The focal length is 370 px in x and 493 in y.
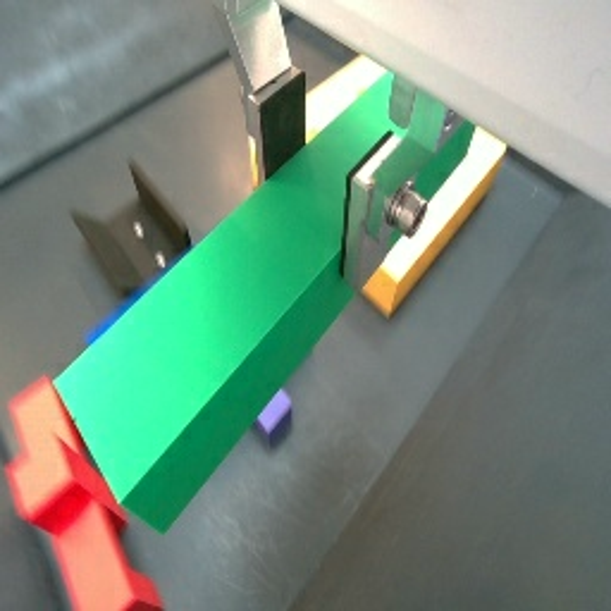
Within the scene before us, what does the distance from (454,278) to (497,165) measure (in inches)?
5.11

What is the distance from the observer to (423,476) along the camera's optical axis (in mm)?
300

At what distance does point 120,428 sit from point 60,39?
1.969 ft

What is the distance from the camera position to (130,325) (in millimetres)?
119

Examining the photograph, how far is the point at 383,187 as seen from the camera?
0.113 m

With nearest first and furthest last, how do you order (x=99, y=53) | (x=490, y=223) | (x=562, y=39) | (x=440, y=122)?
1. (x=562, y=39)
2. (x=440, y=122)
3. (x=490, y=223)
4. (x=99, y=53)

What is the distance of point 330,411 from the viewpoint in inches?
14.45

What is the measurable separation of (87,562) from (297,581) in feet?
0.513

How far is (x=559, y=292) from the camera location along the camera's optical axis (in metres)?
0.360

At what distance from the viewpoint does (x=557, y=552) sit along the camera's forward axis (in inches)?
8.11

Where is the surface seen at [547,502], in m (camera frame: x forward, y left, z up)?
(0.228, -0.154, -0.091)

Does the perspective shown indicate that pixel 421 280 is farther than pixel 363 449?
Yes

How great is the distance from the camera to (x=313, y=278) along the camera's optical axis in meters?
0.131

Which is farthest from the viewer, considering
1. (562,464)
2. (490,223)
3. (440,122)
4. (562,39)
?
(490,223)

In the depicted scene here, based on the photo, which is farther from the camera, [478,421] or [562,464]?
[478,421]

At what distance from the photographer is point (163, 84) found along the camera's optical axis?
600mm

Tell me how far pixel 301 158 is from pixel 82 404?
0.353 ft

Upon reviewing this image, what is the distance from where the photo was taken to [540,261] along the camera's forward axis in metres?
0.416

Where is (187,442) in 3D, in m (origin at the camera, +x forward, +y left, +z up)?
(0.108, 0.033, -0.030)

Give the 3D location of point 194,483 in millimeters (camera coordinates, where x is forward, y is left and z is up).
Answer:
(122, 34, -44)

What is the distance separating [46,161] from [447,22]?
618 millimetres

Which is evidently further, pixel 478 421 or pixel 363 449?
pixel 363 449

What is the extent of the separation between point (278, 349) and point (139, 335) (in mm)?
45
